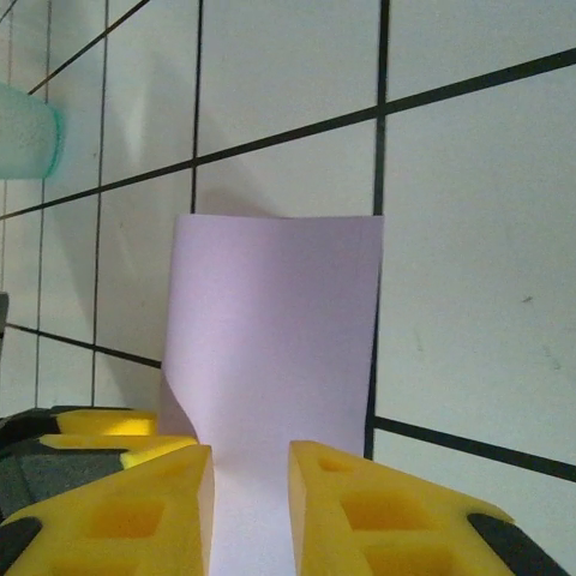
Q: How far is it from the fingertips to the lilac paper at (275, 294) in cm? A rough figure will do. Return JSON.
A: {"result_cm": 10}
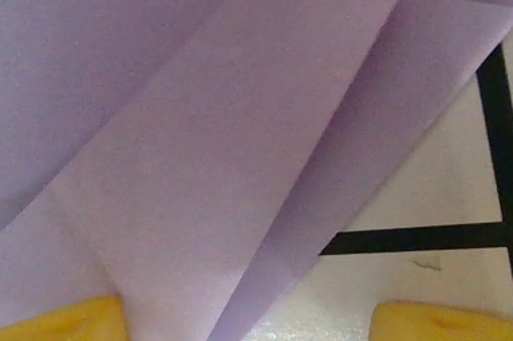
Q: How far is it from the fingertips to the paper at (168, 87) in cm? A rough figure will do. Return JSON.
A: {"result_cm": 4}
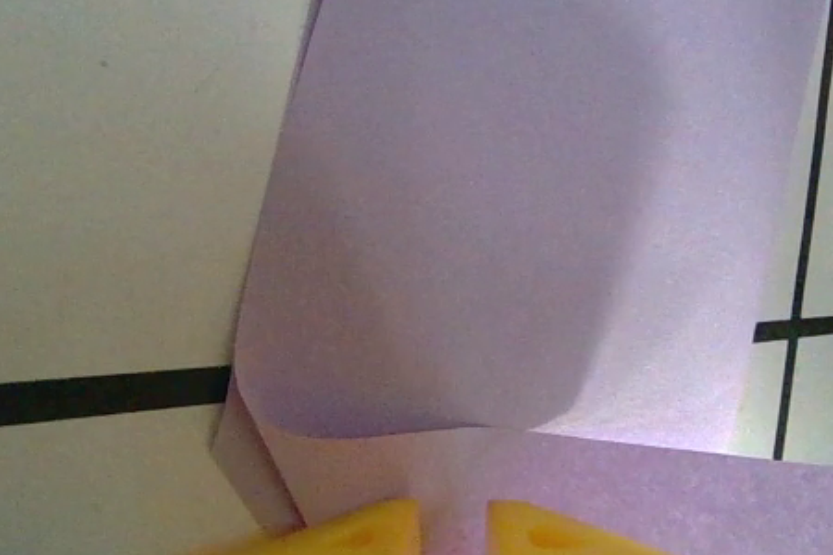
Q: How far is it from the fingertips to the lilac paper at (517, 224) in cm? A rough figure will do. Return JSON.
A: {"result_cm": 4}
